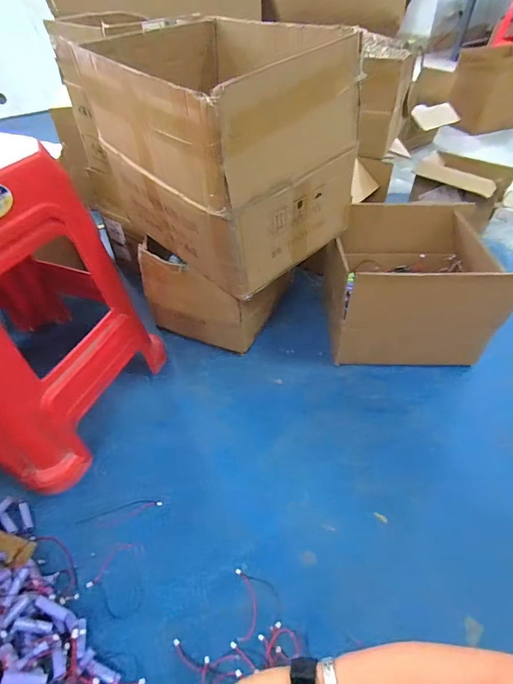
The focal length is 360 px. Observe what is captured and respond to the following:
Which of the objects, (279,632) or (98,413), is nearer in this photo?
(279,632)

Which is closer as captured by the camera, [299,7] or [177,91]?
[177,91]

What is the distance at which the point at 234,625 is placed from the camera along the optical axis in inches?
21.13

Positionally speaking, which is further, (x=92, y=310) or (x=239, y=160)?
(x=92, y=310)

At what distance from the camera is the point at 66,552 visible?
2.007 ft

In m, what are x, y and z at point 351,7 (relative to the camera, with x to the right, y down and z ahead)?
(0.429, -1.510, 1.634)

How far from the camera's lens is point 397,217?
898mm

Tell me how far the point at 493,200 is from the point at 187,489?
1.288 metres

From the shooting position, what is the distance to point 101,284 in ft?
2.166

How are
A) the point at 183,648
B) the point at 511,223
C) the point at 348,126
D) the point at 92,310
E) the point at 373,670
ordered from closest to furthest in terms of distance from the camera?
the point at 373,670, the point at 183,648, the point at 348,126, the point at 92,310, the point at 511,223

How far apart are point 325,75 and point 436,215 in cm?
50.0

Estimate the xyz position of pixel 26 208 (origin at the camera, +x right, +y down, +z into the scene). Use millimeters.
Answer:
(-324, -189, 510)

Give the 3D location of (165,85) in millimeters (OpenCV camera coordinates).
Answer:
(-114, -322, 455)

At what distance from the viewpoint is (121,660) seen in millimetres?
505

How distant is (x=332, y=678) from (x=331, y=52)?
0.714 m

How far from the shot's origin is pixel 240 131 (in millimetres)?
470

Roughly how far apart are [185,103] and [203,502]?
0.627m

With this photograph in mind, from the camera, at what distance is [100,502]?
0.672 m

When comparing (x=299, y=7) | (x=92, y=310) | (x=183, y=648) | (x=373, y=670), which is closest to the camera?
(x=373, y=670)

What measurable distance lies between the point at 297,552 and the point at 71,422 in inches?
17.99

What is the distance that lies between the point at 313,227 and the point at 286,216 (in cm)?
9.3

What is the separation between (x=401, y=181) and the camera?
1664 millimetres

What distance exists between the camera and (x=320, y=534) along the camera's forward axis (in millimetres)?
629
